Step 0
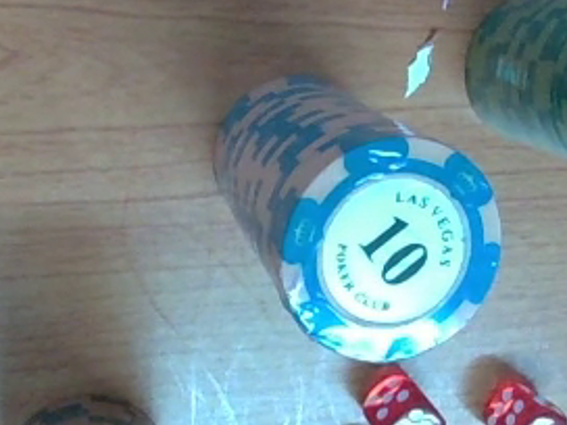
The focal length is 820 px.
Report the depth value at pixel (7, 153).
7.2in
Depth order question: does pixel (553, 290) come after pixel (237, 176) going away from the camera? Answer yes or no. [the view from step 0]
yes
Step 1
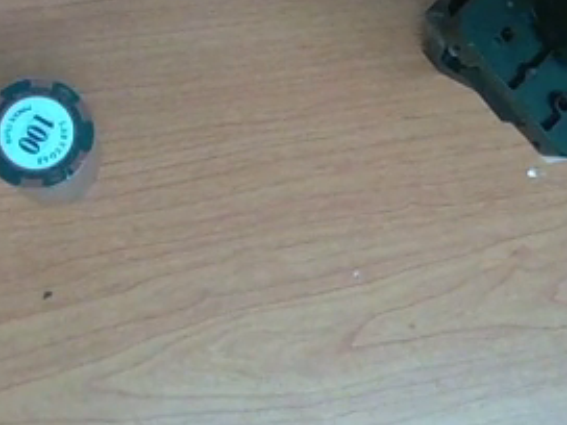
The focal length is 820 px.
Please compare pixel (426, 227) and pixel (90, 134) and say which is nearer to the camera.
pixel (90, 134)
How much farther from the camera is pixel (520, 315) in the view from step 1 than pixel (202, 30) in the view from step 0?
7.3in
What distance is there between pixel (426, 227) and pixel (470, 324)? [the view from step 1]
1.8in
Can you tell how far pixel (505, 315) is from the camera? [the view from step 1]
14.7in
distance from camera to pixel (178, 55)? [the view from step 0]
7.4in
